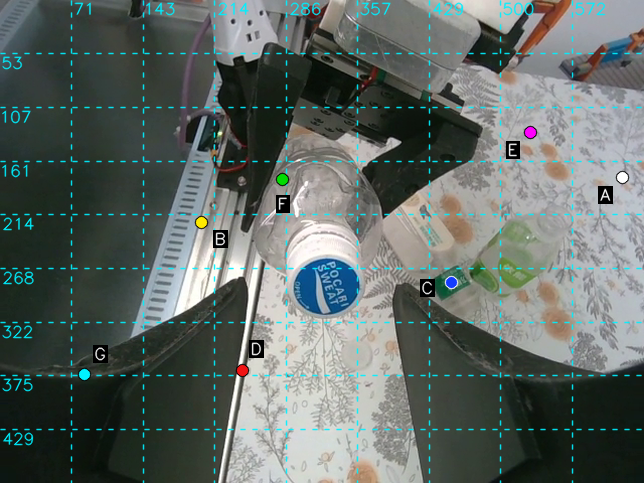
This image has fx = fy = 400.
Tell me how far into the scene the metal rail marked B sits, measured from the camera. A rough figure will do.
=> 52 cm.
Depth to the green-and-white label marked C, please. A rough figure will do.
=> 46 cm.
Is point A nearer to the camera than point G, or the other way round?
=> Point G.
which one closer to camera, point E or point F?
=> Point F.
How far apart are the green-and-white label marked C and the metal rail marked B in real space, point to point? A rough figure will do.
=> 32 cm.
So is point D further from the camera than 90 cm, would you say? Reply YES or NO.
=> NO.
